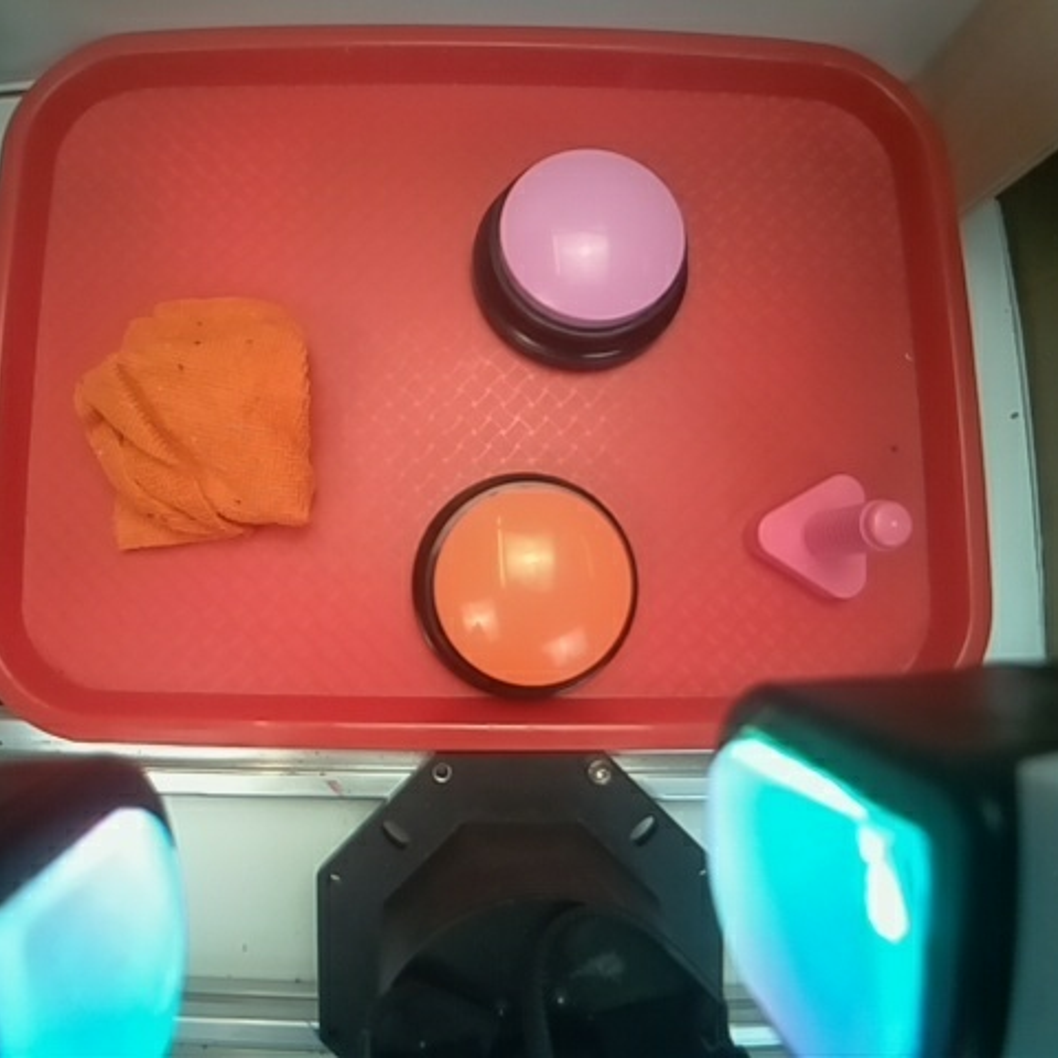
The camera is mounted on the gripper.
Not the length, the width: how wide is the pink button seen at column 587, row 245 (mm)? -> I'd say 70 mm.
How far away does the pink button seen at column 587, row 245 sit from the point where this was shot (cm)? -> 26.8 cm, roughly.
